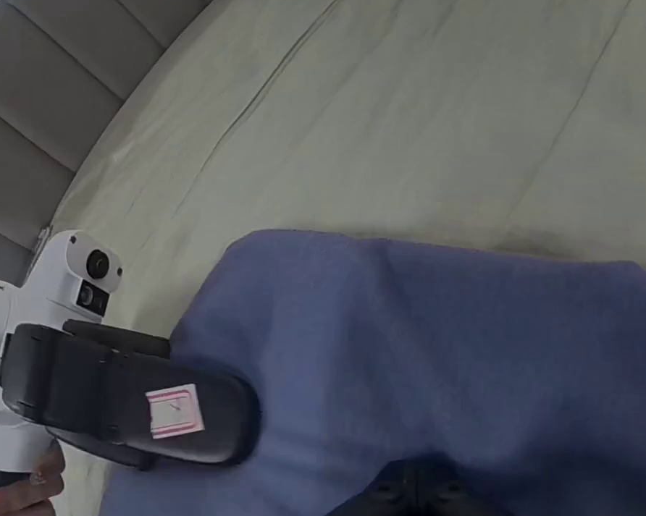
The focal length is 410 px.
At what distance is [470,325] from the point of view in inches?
4.64

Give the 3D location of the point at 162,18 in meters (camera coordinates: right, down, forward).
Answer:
(-0.361, -0.504, 0.758)

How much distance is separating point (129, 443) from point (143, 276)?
18.4 centimetres

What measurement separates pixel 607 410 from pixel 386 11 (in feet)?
1.03

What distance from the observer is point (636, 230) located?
0.378ft

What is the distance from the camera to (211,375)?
0.15m

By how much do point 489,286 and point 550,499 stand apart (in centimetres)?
6.7

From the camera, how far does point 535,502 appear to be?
0.09 metres

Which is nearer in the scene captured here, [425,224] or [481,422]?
[481,422]

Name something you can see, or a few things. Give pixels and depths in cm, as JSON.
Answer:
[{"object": "fabric", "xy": [443, 362], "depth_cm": 11.7}]

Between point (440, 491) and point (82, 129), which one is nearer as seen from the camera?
point (440, 491)

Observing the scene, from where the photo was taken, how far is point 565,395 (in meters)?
0.09

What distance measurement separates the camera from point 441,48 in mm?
225

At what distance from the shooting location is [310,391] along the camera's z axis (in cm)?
13.7

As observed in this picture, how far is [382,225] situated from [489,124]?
0.230 ft

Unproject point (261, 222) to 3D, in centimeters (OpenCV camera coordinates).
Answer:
(-3.5, -2.0, 23.7)

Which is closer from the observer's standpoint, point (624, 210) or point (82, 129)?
point (624, 210)

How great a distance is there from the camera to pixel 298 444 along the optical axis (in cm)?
13.2
